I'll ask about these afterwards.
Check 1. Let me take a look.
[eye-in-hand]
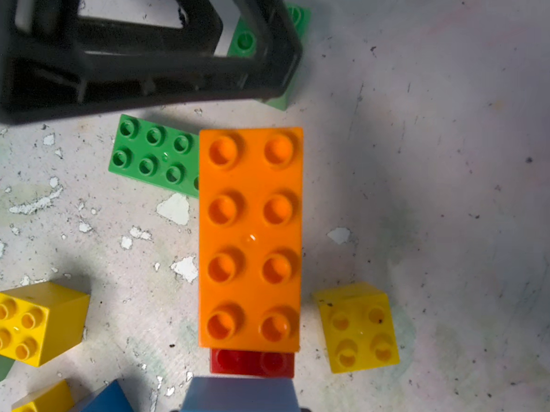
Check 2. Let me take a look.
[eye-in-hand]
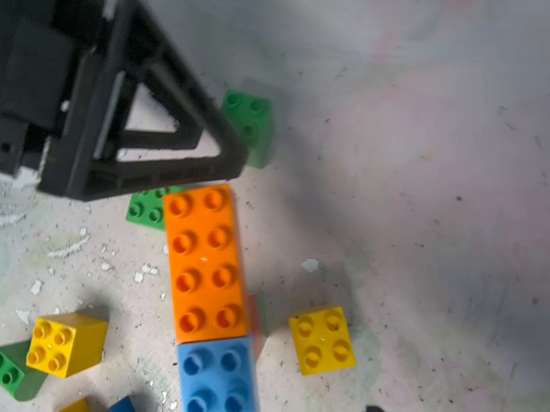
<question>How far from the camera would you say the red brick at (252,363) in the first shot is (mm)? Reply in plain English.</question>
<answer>Close to 107 millimetres.</answer>
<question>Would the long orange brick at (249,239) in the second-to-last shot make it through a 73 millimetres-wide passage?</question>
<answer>yes</answer>
